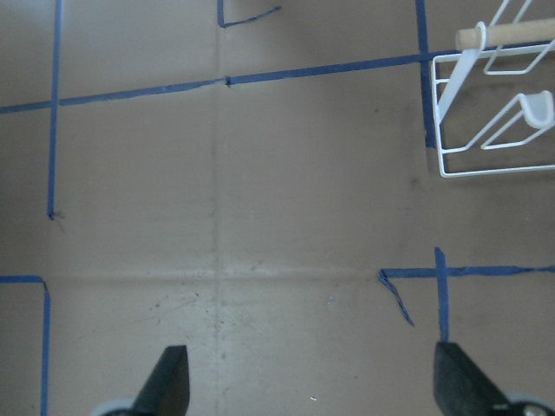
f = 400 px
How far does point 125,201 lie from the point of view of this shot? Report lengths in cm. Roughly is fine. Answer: 52 centimetres
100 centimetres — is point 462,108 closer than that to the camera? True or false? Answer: True
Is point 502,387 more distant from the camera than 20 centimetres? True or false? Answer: True
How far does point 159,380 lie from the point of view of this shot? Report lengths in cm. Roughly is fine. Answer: 12 centimetres
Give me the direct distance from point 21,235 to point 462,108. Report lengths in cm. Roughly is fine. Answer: 58 centimetres
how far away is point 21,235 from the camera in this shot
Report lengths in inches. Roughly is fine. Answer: 22 inches
